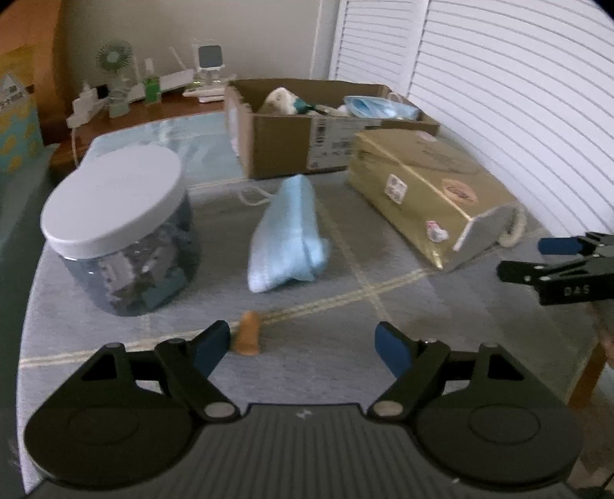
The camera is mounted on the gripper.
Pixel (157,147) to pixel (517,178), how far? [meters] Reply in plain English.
As the crow flies, pixel (157,147) to pixel (517,178) is 0.46 meters.

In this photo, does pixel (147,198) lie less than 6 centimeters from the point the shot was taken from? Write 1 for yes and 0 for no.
0

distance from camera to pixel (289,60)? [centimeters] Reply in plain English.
The camera is separated from pixel (289,60) by 82 centimeters.

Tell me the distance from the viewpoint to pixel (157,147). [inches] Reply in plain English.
The camera sees pixel (157,147) at a depth of 7 inches.

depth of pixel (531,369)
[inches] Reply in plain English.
Pixel (531,369) is at a depth of 6 inches.

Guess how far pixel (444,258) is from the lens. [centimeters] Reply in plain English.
Looking through the camera, pixel (444,258) is about 19 centimeters away.

